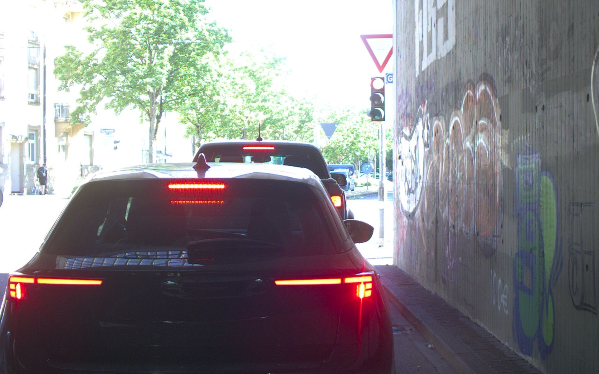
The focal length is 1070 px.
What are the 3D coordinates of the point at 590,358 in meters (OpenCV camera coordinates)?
(1.75, 1.04, 6.39)

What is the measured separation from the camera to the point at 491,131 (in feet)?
30.9

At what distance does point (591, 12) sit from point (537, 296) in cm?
221

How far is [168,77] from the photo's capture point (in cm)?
5337

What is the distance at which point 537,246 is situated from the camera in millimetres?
7732

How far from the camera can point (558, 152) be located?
7115 millimetres

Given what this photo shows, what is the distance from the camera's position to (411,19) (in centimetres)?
1484

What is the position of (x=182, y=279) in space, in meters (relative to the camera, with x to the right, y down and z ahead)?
(-0.47, 0.39, 4.36)

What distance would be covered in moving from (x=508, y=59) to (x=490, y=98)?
73 cm

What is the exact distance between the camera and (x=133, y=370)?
424cm

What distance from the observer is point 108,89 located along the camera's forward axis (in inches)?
2199

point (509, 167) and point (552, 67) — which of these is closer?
point (552, 67)

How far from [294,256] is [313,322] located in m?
0.30

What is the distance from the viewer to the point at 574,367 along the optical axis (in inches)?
268

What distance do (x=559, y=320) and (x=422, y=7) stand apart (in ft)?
24.1

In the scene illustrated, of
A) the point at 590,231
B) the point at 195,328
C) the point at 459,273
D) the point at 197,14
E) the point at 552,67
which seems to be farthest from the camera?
the point at 197,14

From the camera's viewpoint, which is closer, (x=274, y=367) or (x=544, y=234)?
(x=274, y=367)

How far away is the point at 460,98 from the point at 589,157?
4.53m

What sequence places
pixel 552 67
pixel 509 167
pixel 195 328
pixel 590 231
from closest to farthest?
pixel 195 328 → pixel 590 231 → pixel 552 67 → pixel 509 167

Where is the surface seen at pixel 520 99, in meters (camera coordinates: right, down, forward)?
(1.72, -0.64, 8.26)

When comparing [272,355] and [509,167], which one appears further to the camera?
[509,167]

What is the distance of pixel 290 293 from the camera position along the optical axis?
14.3 feet

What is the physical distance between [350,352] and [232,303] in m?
0.57
